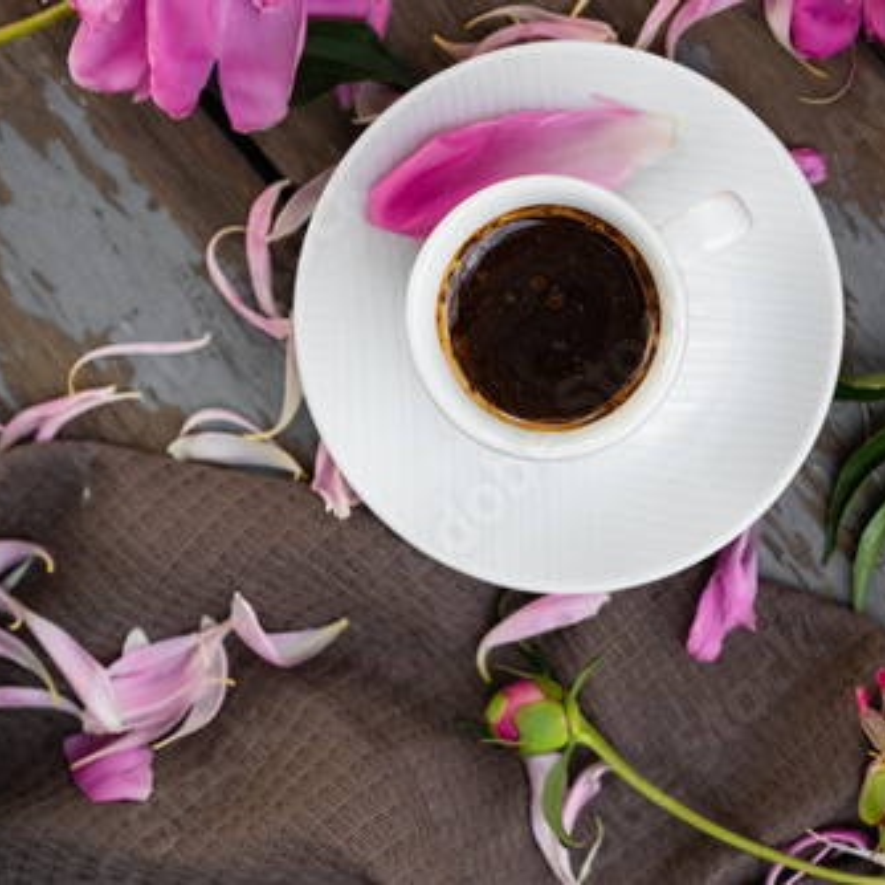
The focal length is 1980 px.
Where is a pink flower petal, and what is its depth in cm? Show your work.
Location: (512, 157)
Opposite edges: (369, 197), (669, 120)
Size in pixels = √((669 - 369)² + (197 - 120)²) = 310 px
Actual size ≈ 6.5 cm
Depth = focal length × actual size / size in pixels = 1980 × 6.5 / 310 = 41.5 cm
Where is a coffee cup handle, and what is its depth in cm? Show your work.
Location: (706, 229)
Opposite edges: (671, 247), (748, 208)
Size in pixels = √((748 - 671)² + (247 - 208)²) = 86 px
Actual size ≈ 1.7 cm
Depth = focal length × actual size / size in pixels = 1980 × 1.7 / 86 = 39.1 cm
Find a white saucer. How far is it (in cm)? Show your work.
Location: (714, 388)
Opposite edges: (327, 435), (830, 255)
Size in pixels = √((830 - 327)² + (435 - 255)²) = 534 px
Actual size ≈ 11.5 cm
Depth = focal length × actual size / size in pixels = 1980 × 11.5 / 534 = 42.6 cm
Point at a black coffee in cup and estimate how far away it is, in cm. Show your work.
Location: (549, 316)
Opposite edges: (502, 215), (594, 419)
Size in pixels = √((594 - 502)² + (419 - 215)²) = 224 px
Actual size ≈ 4.9 cm
Depth = focal length × actual size / size in pixels = 1980 × 4.9 / 224 = 43.3 cm
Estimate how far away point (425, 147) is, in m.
0.41
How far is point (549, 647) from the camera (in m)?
0.46
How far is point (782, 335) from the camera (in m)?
0.42
